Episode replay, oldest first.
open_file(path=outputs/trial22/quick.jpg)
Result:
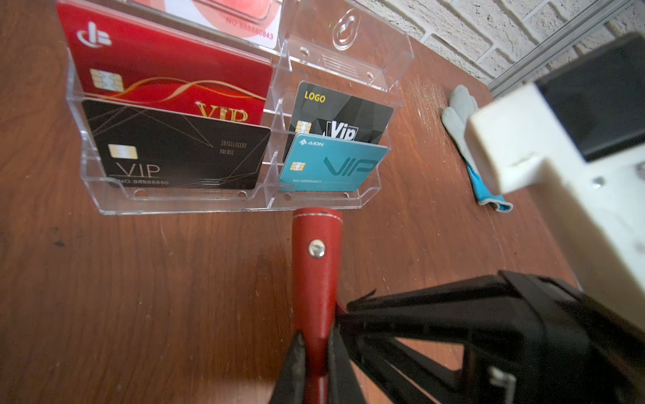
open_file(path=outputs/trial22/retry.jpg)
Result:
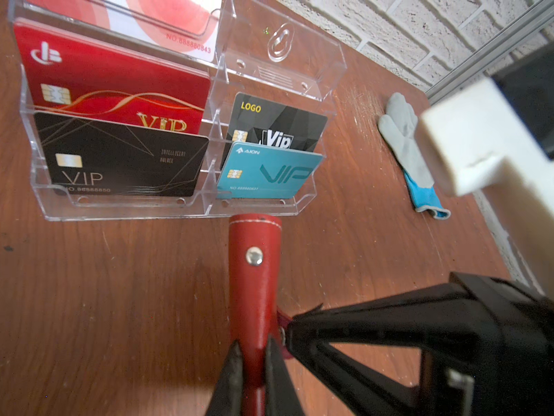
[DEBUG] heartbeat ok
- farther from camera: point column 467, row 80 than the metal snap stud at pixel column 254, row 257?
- Yes
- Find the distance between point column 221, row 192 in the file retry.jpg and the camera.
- 19.1 cm, roughly.
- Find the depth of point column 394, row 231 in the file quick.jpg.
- The depth is 24.3 cm.
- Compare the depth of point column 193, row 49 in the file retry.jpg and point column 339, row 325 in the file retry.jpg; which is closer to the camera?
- That would be point column 339, row 325 in the file retry.jpg.
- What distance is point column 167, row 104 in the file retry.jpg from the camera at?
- It's about 13.5 cm away.
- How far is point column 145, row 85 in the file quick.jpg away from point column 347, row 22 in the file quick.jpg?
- 13.5 cm
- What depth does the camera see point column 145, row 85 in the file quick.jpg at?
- The camera is 11.3 cm from point column 145, row 85 in the file quick.jpg.
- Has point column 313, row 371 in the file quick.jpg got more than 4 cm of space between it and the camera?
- Yes
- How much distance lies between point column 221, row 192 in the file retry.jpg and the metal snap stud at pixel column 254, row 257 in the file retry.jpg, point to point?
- I'd say 11.5 cm.
